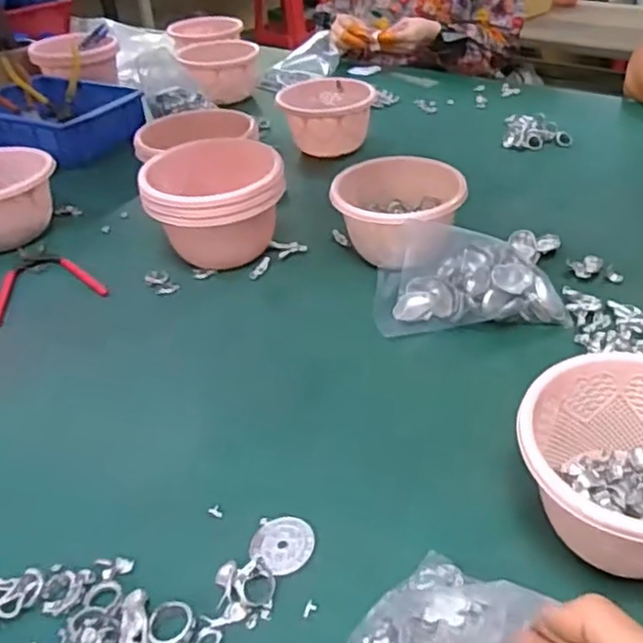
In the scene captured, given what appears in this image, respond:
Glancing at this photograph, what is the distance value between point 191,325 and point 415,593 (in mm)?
368

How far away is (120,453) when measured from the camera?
1.894 feet

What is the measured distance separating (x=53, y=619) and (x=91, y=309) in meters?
0.337

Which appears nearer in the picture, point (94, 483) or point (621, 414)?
point (621, 414)

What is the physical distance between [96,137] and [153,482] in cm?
69.3

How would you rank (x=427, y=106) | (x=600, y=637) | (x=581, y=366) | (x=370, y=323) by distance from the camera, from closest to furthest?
(x=600, y=637) < (x=581, y=366) < (x=370, y=323) < (x=427, y=106)

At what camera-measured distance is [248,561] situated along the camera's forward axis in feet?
1.568

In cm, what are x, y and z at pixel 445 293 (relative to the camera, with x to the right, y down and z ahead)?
(13.0, -3.1, 66.3)

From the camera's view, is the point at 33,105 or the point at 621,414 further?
the point at 33,105

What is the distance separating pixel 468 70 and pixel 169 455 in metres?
1.097

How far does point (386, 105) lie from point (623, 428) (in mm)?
803

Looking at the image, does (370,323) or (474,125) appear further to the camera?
(474,125)

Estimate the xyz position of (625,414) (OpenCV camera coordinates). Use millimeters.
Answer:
(232, 70, 479)

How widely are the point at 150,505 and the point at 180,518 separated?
2.8 centimetres

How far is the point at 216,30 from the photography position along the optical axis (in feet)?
4.405

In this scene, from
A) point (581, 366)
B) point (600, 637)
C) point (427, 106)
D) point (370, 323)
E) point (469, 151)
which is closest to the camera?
point (600, 637)

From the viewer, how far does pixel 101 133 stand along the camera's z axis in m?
1.066

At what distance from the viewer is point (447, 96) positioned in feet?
3.744

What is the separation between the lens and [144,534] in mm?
516

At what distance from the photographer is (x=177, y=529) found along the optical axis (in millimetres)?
513

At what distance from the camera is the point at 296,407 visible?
23.47 inches

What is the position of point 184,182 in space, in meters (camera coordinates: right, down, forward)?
(-0.149, -0.161, 0.762)

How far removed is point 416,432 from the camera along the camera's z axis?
572 mm
